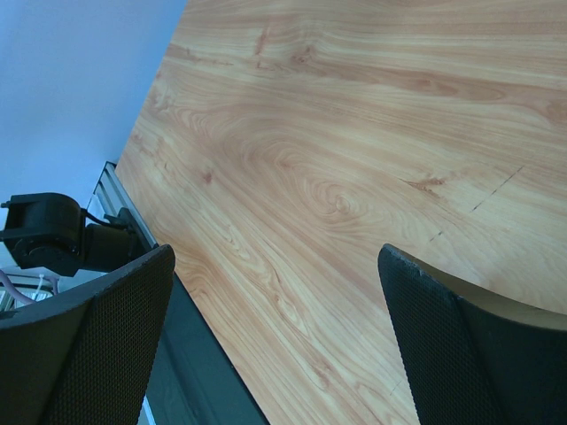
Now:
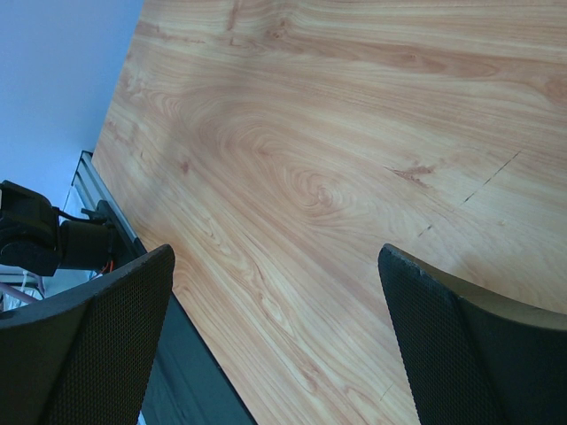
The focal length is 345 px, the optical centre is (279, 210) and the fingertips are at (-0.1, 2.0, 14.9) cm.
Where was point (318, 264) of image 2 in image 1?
[334, 267]
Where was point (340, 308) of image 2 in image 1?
[354, 308]
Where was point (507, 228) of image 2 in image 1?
[511, 234]
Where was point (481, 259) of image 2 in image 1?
[487, 262]
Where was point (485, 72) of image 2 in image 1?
[492, 96]
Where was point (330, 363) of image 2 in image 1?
[342, 361]
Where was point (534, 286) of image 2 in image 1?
[536, 287]
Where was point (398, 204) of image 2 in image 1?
[411, 213]
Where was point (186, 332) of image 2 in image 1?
[201, 333]
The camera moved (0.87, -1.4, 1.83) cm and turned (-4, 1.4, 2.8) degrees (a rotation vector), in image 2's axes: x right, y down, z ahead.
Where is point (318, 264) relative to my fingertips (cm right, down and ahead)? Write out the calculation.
Match in image 1: (334, 267)
Lens distortion: small
With the camera's turn undone = (334, 267) rotated by (4, -1.4, -2.8) degrees = (327, 240)
Parallax in y = 240 - 264 = -24 px
Pixels from centre = 240 - 210 = 30 px
Depth = (focal length * move down - pixels from centre * move ahead) / parallax = (345 * (-1.4) - 30 * 1.83) / (-24) = (-483 - 54.9) / (-24) = -537.9 / (-24) = 22.4 cm
Right of the camera = (x - centre x) * depth / focal length = (318 - 279) * 22.4 / 345 = 2.5 cm
Down from the camera = (y - centre y) * depth / focal length = (264 - 210) * 22.4 / 345 = 3.5 cm
From the fingertips = (right, down, depth) - fingertips = (2.5, 3.5, 22.4) - (-0.1, 2.0, 14.9) = (2.6, 1.5, 7.5) cm
If I closed now, would that point be between the fingertips? no
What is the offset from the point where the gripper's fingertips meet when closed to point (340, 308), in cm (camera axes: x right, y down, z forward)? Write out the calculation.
Match in image 1: (354, 308)
Lens distortion: small
With the camera's turn undone = (354, 308) rotated by (4, -1.4, -2.8) degrees = (348, 279)
Parallax in y = 279 - 308 = -29 px
Pixels from centre = 279 - 210 = 69 px
Depth = (focal length * move down - pixels from centre * move ahead) / parallax = (345 * (-1.4) - 69 * 1.83) / (-29) = (-483 - 126.27) / (-29) = -609.27 / (-29) = 21.0 cm
Right of the camera = (x - centre x) * depth / focal length = (340 - 279) * 21.0 / 345 = 3.7 cm
Down from the camera = (y - centre y) * depth / focal length = (308 - 210) * 21.0 / 345 = 6.0 cm
From the fingertips = (right, down, depth) - fingertips = (3.7, 6.0, 21.0) - (-0.1, 2.0, 14.9) = (3.8, 4.0, 6.1) cm
If I closed now, would that point be between the fingertips? no
